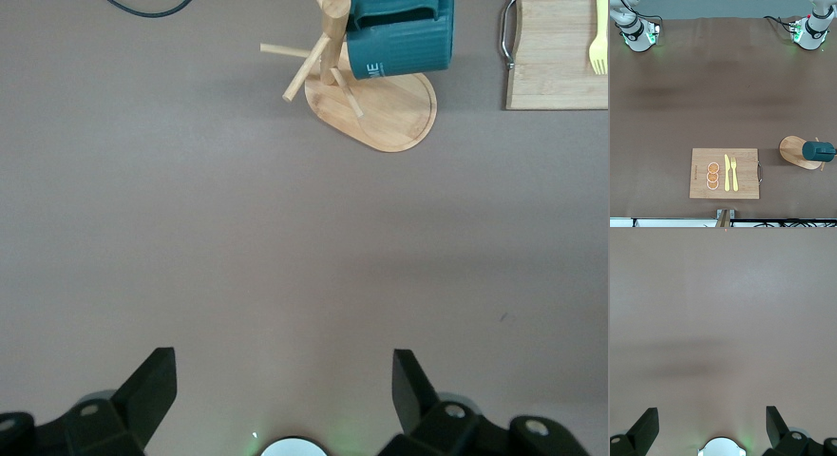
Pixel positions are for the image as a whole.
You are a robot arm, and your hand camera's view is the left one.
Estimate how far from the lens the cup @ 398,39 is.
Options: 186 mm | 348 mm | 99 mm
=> 348 mm
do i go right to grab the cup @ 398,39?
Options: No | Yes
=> Yes
